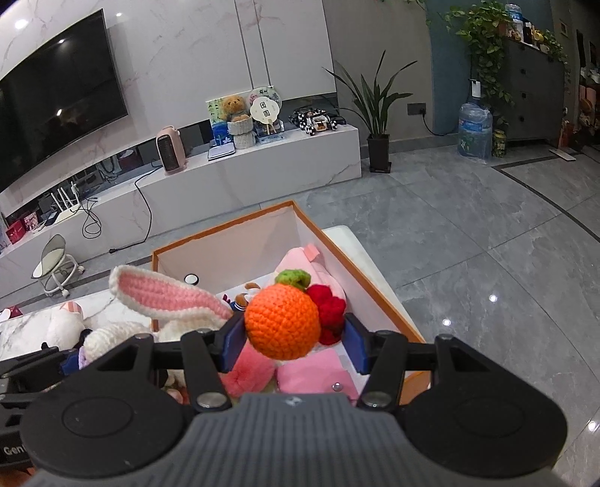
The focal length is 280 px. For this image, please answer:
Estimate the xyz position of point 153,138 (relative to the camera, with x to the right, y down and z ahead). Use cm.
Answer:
(-82.5, -66.6, 139.8)

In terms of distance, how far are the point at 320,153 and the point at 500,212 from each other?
100.5 cm

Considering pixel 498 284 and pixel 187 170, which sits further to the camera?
pixel 187 170

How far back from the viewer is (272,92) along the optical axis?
4.560 feet

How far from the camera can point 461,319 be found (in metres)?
0.75

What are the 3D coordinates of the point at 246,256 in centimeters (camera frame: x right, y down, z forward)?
(-7.1, 0.5, 41.3)

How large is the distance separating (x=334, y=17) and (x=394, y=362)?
5.988 ft

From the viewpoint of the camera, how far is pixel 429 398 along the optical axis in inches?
2.09

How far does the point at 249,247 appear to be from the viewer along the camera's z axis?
1.335 feet

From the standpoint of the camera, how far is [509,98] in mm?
1356

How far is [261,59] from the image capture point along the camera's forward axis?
4.219 ft

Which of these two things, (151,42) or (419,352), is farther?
(151,42)

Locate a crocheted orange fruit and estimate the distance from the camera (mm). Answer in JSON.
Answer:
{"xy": [283, 324], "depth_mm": 119}

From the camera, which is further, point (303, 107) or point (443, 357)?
point (303, 107)

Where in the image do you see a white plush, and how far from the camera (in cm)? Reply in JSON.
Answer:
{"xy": [64, 326], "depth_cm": 33.5}

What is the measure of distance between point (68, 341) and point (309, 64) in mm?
1665

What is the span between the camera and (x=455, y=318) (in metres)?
0.76

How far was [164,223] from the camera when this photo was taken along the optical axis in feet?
4.70

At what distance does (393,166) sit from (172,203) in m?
1.34
